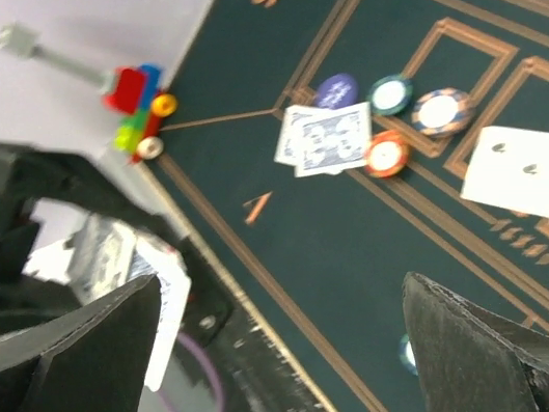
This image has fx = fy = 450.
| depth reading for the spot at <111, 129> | 73.5 centimeters |
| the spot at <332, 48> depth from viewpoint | 49.6 centimeters |
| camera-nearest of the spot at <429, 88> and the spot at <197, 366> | the spot at <429, 88> |
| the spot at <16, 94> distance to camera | 62.4 centimeters |
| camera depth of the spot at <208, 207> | 58.5 centimeters |
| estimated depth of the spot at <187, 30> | 67.4 centimeters |
